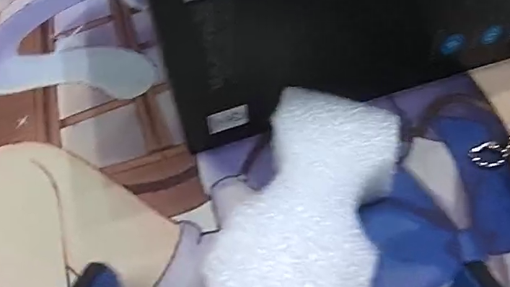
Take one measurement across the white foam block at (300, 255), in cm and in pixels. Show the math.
Real size: about 3.9 cm
Edges: (224, 222), (370, 286)
Apparent size = sqrt((370 - 224)^2 + (286 - 222)^2) = 159 px
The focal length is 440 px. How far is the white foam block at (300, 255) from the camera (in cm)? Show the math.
Depth = focal length * real size / apparent size = 440 * 3.9 / 159 = 10.8 cm
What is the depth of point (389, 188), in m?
0.136
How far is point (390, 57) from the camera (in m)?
0.147
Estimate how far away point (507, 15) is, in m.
0.155
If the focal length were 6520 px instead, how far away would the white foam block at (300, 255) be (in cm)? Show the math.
Depth = focal length * real size / apparent size = 6520 * 3.9 / 159 = 159.9 cm
